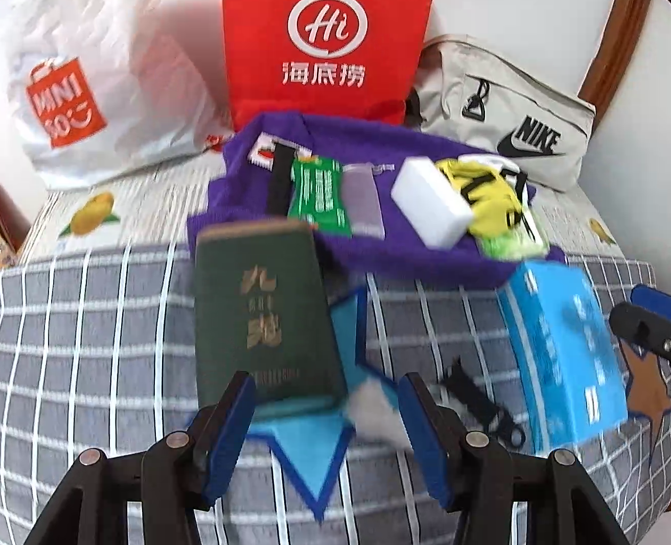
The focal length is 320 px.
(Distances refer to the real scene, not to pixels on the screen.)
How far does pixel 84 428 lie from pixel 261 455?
0.140m

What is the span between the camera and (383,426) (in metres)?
0.180

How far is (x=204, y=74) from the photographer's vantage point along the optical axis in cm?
31.6

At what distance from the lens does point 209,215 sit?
0.699 ft

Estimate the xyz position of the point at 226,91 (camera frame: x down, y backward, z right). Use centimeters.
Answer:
(-23.7, -33.9, -13.7)

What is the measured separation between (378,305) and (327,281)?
4.6 centimetres

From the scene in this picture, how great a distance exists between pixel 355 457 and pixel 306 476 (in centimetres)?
3.5

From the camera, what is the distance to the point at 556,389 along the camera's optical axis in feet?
0.589

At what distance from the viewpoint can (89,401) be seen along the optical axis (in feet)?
0.548

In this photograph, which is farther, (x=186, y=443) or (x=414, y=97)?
(x=414, y=97)

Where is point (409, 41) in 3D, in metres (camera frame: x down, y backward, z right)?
(-0.271, -0.286, 0.087)

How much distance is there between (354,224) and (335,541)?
25.3 cm

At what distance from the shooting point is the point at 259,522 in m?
0.145

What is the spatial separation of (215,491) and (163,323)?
174 mm

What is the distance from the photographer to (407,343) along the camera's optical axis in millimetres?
234

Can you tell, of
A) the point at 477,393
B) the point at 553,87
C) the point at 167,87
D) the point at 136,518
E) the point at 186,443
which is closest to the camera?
the point at 186,443

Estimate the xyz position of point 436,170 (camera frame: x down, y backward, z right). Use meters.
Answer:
(-0.098, -0.278, 0.095)

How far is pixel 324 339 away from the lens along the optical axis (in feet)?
0.541

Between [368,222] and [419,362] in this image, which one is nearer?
[419,362]

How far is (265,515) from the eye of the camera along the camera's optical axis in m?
0.149

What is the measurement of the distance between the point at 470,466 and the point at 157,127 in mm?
369

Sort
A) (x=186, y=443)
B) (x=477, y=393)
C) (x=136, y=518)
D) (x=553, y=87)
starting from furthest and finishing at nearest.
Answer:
(x=553, y=87) > (x=477, y=393) > (x=136, y=518) > (x=186, y=443)

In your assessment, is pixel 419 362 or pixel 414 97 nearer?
pixel 419 362
